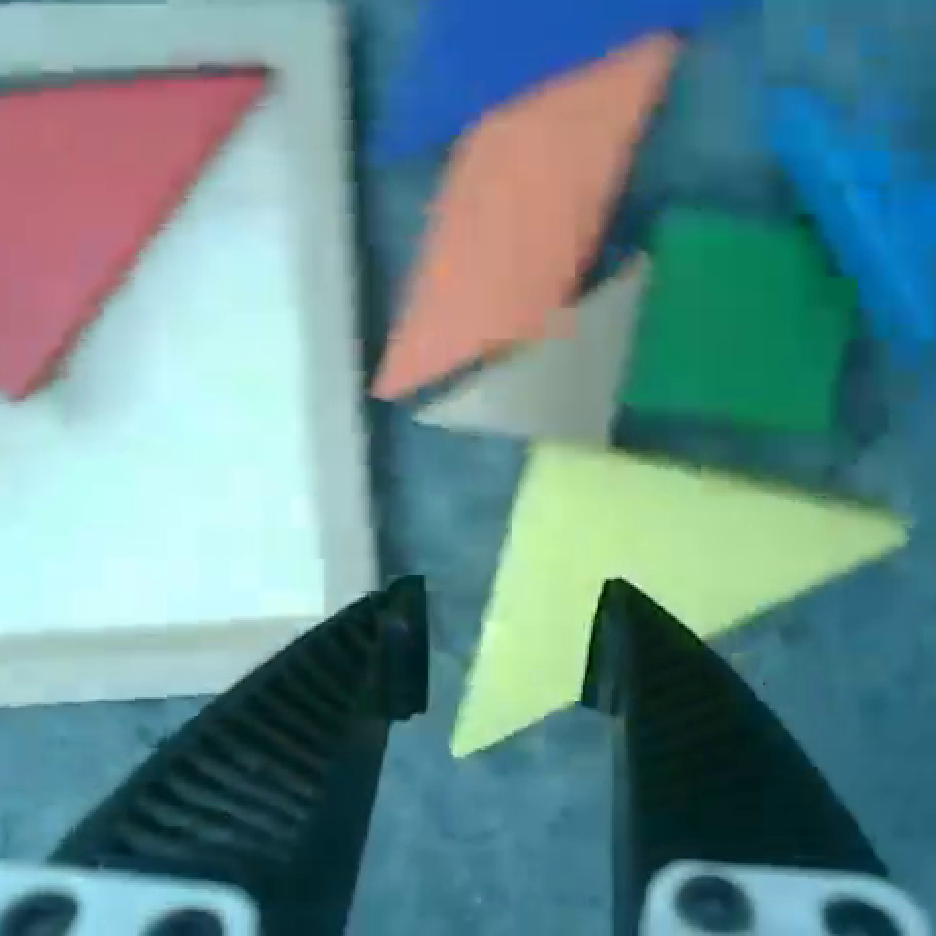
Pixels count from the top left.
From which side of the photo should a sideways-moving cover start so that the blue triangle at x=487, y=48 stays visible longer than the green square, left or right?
Right.
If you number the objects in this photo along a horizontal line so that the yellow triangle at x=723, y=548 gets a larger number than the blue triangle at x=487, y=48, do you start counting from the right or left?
Left.
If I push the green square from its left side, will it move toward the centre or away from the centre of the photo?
Away from the centre.
